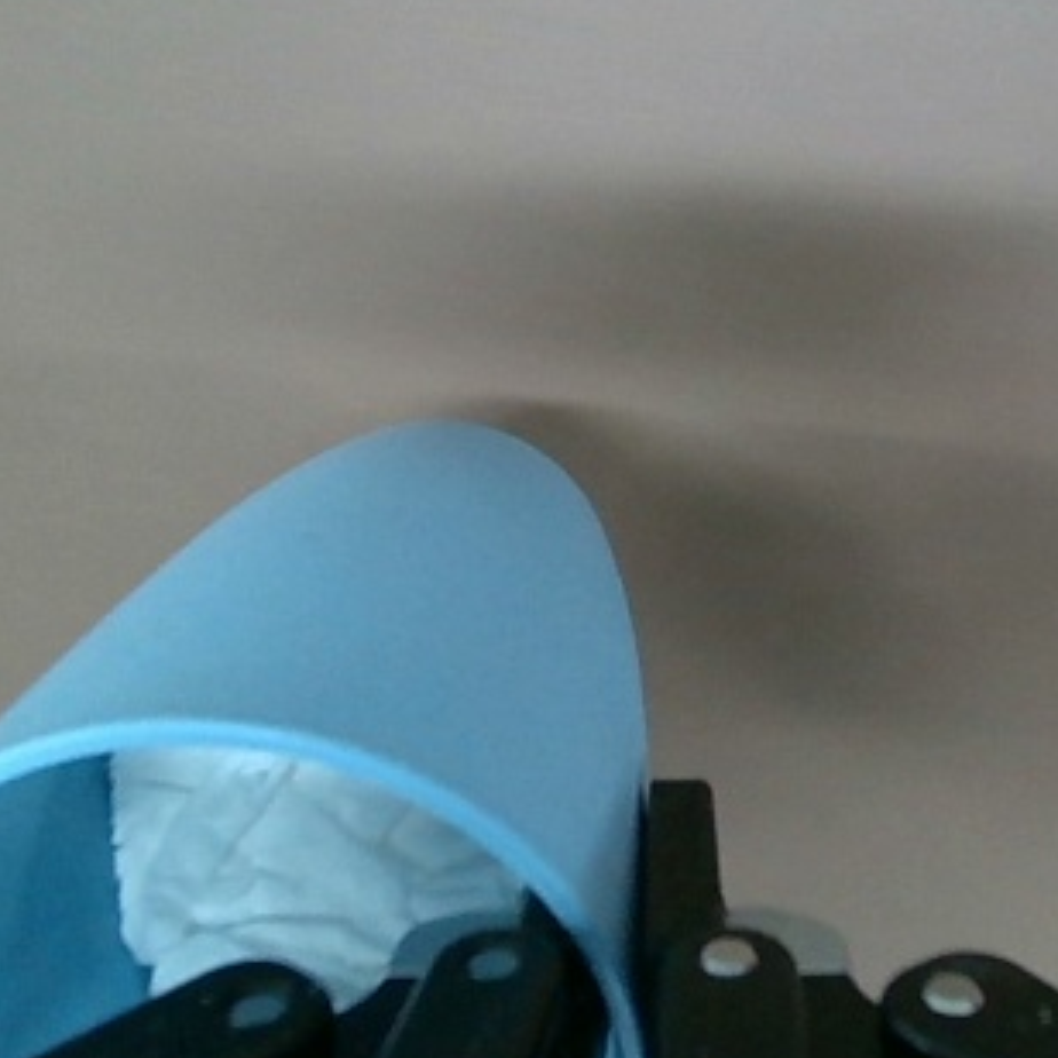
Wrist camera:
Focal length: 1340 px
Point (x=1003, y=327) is 0 mm above the table.
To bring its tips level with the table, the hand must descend 108 mm.
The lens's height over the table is 251 mm.
